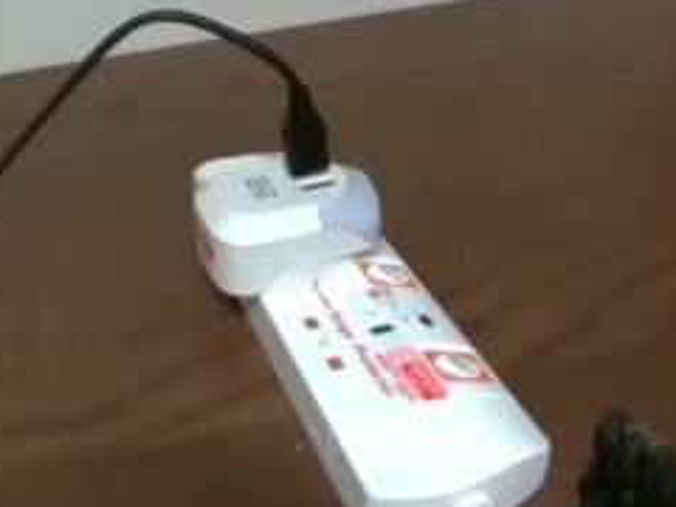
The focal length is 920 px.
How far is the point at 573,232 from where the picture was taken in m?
0.434

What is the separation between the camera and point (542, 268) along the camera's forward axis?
0.412 m

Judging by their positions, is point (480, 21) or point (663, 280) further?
point (480, 21)

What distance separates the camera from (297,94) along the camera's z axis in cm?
35.0

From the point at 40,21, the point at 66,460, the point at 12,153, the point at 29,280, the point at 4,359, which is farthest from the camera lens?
the point at 40,21

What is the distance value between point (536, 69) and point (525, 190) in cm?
13.7

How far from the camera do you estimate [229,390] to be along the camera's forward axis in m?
0.347

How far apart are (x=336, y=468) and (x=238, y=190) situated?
11.5cm

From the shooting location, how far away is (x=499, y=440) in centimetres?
29.5

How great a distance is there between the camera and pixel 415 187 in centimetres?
46.4

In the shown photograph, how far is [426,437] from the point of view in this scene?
295 millimetres

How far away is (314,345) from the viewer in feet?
1.074

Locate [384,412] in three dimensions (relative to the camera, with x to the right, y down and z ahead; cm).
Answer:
(1.2, 4.9, 30.3)

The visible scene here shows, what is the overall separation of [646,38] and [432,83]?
0.141m

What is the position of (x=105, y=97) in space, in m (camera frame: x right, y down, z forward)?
(-0.142, -0.096, 0.544)

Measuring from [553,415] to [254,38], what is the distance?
360 mm

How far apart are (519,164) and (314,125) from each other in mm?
161

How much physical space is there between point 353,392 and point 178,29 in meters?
0.371

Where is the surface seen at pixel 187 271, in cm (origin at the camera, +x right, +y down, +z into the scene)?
(-6.7, 0.8, 40.5)

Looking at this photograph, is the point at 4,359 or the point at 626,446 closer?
the point at 626,446

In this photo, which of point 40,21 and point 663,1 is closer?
point 40,21

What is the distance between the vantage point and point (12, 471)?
0.309m

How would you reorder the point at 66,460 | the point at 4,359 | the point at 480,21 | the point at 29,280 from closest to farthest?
the point at 66,460, the point at 4,359, the point at 29,280, the point at 480,21
